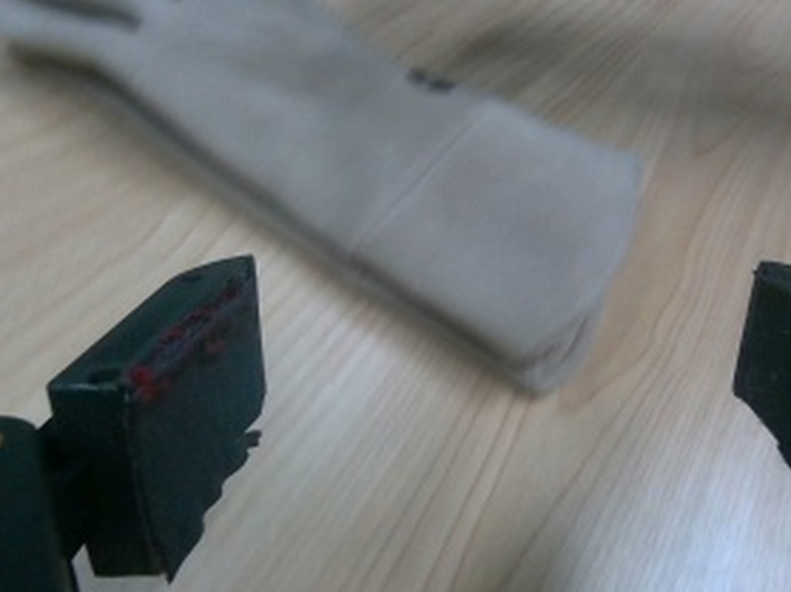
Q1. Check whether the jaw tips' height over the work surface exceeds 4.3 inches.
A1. No

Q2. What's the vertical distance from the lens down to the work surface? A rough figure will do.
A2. Approx. 5 inches

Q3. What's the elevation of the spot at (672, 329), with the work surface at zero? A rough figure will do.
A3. Approx. 0 inches

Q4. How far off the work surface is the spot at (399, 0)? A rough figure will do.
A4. Approx. 0 inches

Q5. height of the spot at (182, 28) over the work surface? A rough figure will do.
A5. Approx. 1 inch

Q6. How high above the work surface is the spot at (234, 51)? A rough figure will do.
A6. Approx. 1 inch

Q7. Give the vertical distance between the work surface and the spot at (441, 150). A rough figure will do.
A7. Approx. 1 inch

